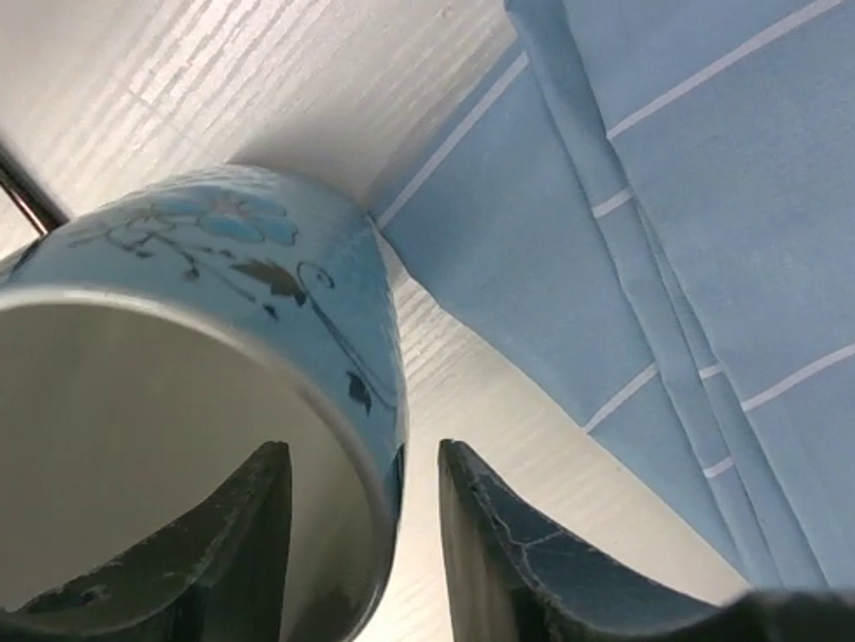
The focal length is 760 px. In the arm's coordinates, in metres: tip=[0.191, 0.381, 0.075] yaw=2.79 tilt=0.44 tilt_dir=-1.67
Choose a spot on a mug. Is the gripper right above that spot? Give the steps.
Mug: pixel (263, 307)
Going straight down, the gripper lands at: (362, 455)
Offset right in the image ≈ -0.010 m
Offset up in the image ≈ 0.044 m
Image right, in the arm's axes = (cos(yaw), sin(yaw)) = (cos(2.79), sin(2.79)) = (-0.939, 0.344)
Image up, in the arm's axes = (-sin(yaw), cos(yaw)) = (-0.344, -0.939)
Move = offset right × image right + offset up × image up = -0.010 × (-0.939, 0.344) + 0.044 × (-0.344, -0.939) = (-0.006, -0.045) m
Goal = tip + move = (0.191, 0.381) + (-0.006, -0.045) = (0.185, 0.336) m
Length of the move = √((-0.006)² + (-0.045)²) = 0.045 m
Lined up (within 0.02 m)? 0.045 ≥ 0.02, so no
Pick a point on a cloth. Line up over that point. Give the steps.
Cloth: pixel (752, 205)
Going straight down, the gripper lands at: (362, 455)
Offset right in the image ≈ 0.084 m
Offset up in the image ≈ 0.038 m
Image right, in the arm's axes = (cos(yaw), sin(yaw)) = (cos(2.79), sin(2.79)) = (-0.939, 0.344)
Image up, in the arm's axes = (-sin(yaw), cos(yaw)) = (-0.344, -0.939)
Move = offset right × image right + offset up × image up = 0.084 × (-0.939, 0.344) + 0.038 × (-0.344, -0.939) = (-0.092, -0.007) m
Goal = tip + move = (0.191, 0.381) + (-0.092, -0.007) = (0.099, 0.374) m
Length of the move = √((-0.092)² + (-0.007)²) = 0.092 m
Lined up already (within 0.02 m)? 0.092 ≥ 0.02, so no
